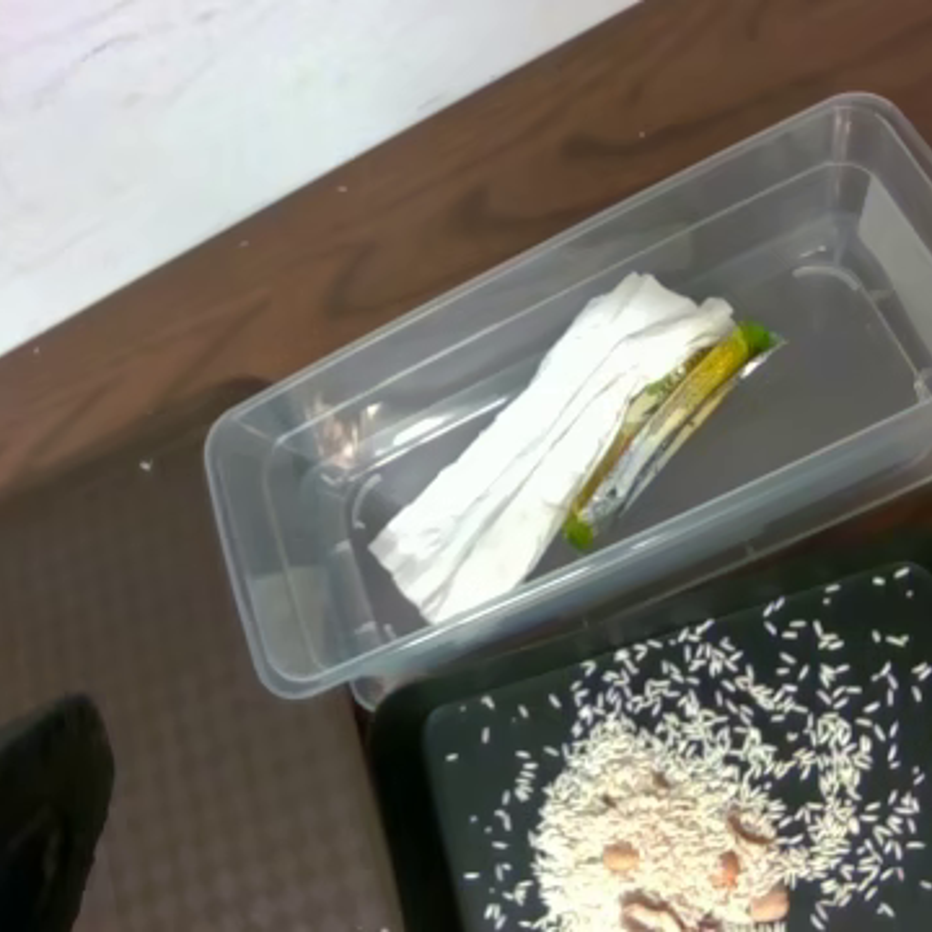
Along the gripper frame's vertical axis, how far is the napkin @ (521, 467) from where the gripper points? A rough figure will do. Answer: 10 centimeters down
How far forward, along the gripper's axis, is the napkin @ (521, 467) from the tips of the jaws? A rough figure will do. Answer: 30 centimeters
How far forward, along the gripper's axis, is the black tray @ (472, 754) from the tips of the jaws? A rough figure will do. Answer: 23 centimeters
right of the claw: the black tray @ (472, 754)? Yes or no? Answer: no
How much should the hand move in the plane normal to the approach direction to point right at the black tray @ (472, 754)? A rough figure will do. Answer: 2 centimeters left / 22 centimeters down
